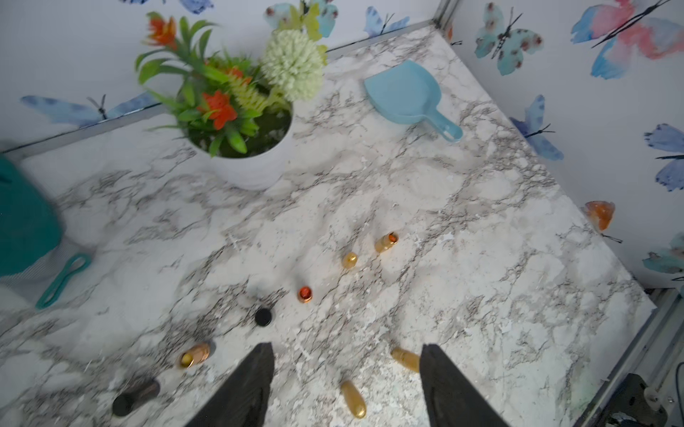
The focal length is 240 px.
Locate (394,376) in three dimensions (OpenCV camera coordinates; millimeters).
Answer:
(67, 201, 323)

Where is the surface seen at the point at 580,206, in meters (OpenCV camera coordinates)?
(0.526, -0.023, 0.535)

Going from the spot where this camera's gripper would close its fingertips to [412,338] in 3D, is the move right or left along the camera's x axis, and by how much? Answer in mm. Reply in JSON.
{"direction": "right", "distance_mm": 96}

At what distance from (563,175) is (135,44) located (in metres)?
0.81

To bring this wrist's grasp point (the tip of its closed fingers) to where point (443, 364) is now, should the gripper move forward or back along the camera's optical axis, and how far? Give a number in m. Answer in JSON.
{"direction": "back", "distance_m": 0.019}

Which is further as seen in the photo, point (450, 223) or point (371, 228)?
point (450, 223)

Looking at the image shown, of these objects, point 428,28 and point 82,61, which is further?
point 428,28

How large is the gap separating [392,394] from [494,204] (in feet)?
1.13

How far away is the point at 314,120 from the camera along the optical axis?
0.42 metres

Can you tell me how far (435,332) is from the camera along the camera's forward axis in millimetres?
351

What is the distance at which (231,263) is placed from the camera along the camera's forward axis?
0.33m

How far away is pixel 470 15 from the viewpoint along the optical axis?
53.8 cm

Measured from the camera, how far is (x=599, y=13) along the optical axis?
15.55 inches

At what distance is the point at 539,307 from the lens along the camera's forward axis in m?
0.40

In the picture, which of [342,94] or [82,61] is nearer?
[82,61]

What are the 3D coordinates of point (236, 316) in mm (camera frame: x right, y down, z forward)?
(-140, 119, 309)

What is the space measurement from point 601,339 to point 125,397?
26.22 inches

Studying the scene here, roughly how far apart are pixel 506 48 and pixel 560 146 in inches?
9.09

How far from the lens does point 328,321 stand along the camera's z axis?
1.075ft

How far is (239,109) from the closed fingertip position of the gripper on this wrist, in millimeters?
225

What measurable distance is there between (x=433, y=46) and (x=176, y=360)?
69.3cm

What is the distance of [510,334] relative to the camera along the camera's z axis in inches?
14.69

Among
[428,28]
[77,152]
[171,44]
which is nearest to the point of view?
[171,44]

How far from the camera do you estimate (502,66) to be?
53.8cm

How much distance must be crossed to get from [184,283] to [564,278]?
0.61 metres

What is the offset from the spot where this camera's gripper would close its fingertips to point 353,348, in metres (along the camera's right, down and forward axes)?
(0.012, 0.115, 0.228)

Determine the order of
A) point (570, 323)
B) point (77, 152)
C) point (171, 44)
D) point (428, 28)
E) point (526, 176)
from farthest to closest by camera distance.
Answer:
1. point (428, 28)
2. point (526, 176)
3. point (570, 323)
4. point (77, 152)
5. point (171, 44)
